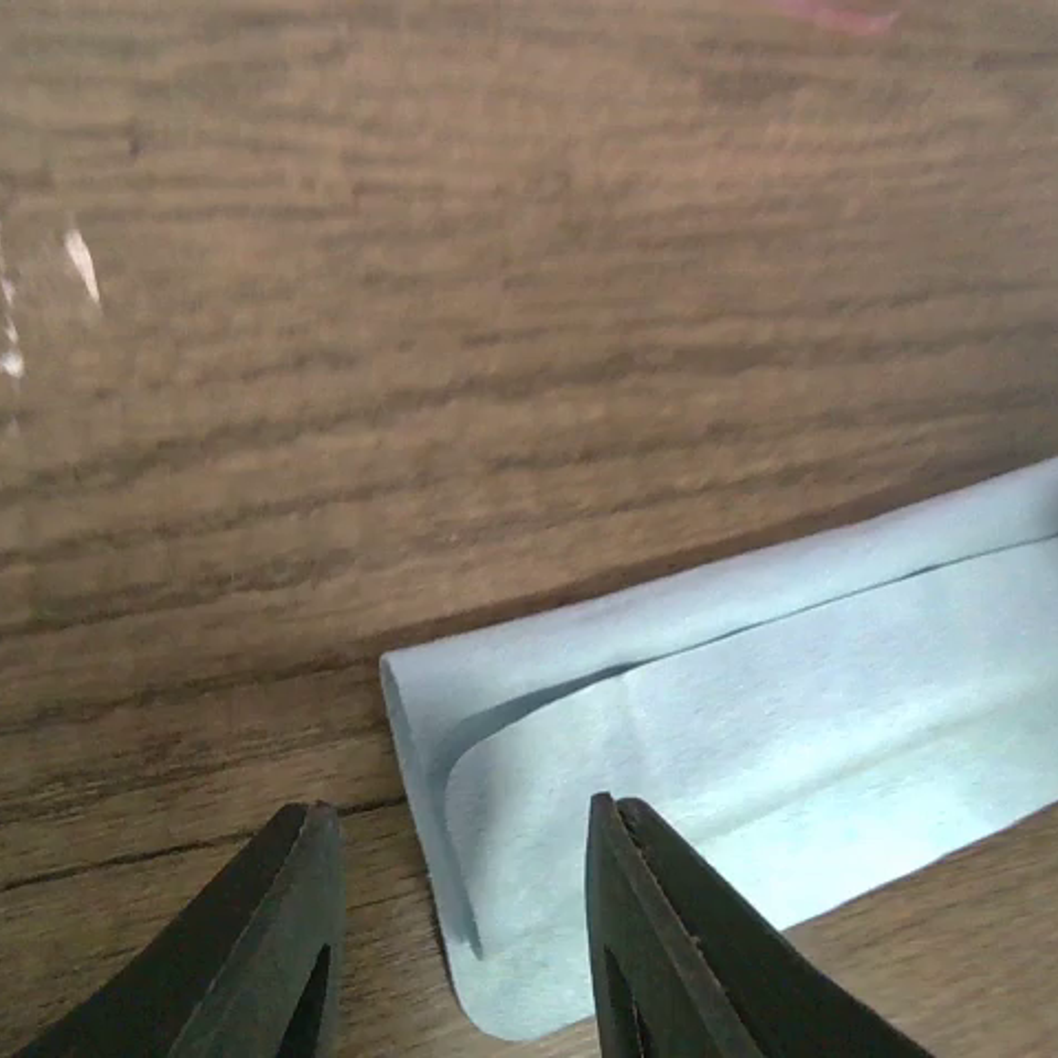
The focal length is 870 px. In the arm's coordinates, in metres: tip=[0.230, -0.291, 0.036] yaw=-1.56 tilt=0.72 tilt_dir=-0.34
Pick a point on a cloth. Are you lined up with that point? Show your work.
Cloth: at (845, 704)
Going straight down, the gripper lands at: (427, 835)
Gap right in the image ≈ 0.064 m
Gap up in the image ≈ 0.016 m
Image right, in the arm's axes = (cos(yaw), sin(yaw)) = (cos(-1.56), sin(-1.56)) = (0.011, -1.000)
Image up, in the arm's axes = (-sin(yaw), cos(yaw)) = (1.000, 0.011)
Move = gap right × image right + gap up × image up = 0.064 × (0.011, -1.000) + 0.016 × (1.000, 0.011) = (0.017, -0.064) m
Target = tip + move = (0.230, -0.291) + (0.017, -0.064) = (0.247, -0.355) m
Distance to move = √(0.017² + (-0.064)²) = 0.066 m
Lined up (within 0.02 m)? 0.066 ≥ 0.02, so no
